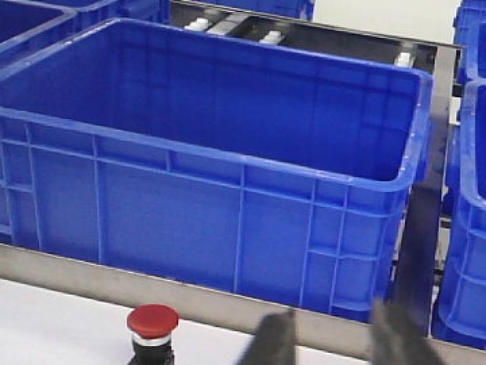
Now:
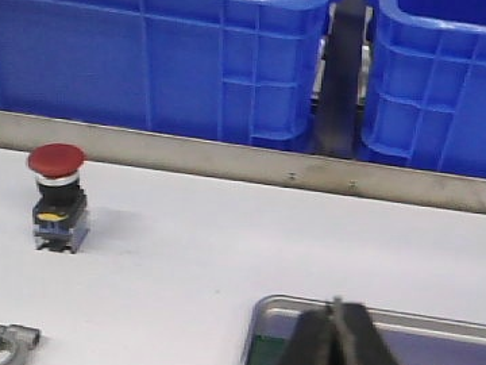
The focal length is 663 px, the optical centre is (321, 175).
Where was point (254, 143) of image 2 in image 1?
[333, 313]
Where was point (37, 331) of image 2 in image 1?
out of view
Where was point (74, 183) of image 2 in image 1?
[166, 344]
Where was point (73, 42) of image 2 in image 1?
[177, 208]
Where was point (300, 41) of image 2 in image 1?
[384, 219]
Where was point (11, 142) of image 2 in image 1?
[108, 295]
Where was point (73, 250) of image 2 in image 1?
out of view
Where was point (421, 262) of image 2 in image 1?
out of view
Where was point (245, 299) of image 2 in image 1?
out of view
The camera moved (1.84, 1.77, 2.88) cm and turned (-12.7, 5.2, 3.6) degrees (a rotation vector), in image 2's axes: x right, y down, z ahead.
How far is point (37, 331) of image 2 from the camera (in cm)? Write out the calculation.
Same point in image 1: out of view, so can't triangulate
Estimated depth ≈ 42.1 cm
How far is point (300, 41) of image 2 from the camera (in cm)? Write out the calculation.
Same point in image 1: (384, 219)
Lens distortion: small
With the camera's turn undone = (384, 219) rotated by (12.7, -5.2, -3.6) degrees = (322, 69)
Disparity in y = 69 - 41 = 28 px
Pixels from centre = 69 - 175 = -106 px
Depth = (focal length * move down - pixels from centre * move ahead) / disparity = (663 * 1.77 - (-106) * 2.88) / 28 = (1173.51 - (-305.28)) / 28 = 1478.79 / 28 = 52.8 cm
